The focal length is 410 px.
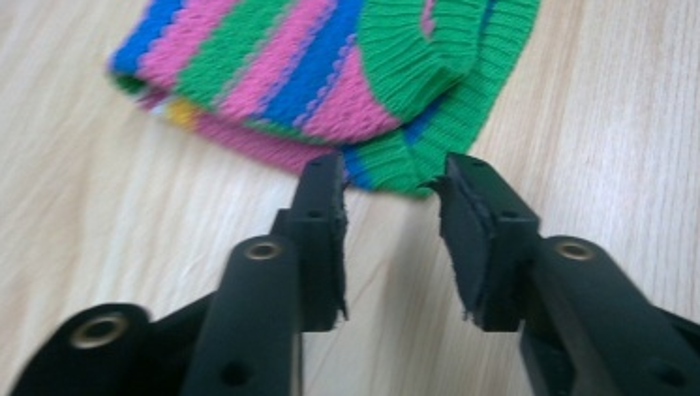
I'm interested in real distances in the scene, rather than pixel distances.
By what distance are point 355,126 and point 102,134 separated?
4.43 inches

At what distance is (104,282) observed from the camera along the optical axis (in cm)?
14.8

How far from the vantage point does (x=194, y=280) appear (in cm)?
14.2

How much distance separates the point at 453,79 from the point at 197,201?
0.102m

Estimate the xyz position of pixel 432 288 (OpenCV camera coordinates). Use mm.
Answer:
(25, 28, 125)

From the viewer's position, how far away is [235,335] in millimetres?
57

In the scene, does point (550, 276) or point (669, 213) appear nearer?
point (550, 276)

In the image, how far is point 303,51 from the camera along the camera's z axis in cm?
15.3

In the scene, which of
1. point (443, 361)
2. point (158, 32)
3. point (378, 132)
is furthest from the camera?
point (158, 32)

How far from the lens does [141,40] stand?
16.5 centimetres

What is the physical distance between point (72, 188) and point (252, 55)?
0.091 m

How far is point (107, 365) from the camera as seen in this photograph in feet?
0.180

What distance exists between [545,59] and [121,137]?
170 millimetres

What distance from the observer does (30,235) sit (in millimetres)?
163

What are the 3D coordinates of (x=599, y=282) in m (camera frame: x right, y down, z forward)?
(0.040, 0.013, 0.063)

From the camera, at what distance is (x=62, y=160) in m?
0.174

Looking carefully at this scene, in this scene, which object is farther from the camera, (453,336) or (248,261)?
(453,336)

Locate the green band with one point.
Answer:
[417,156]
